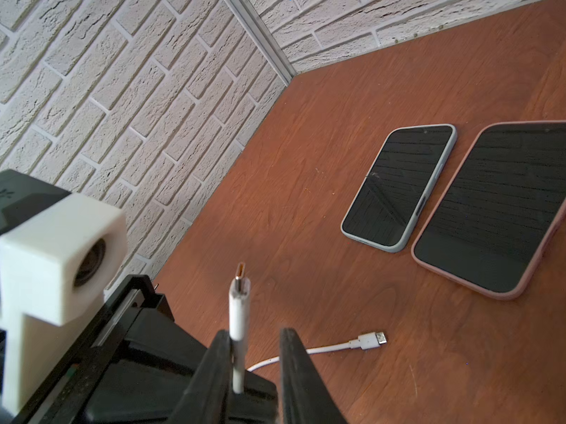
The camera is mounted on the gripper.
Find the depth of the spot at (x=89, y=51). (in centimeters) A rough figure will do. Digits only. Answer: 46
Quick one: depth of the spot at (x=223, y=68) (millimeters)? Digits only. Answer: 623
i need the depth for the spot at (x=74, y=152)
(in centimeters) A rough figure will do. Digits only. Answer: 49
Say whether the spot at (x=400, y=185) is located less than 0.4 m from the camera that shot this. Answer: yes
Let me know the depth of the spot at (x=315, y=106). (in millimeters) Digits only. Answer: 526
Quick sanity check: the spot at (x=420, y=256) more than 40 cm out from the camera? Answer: no
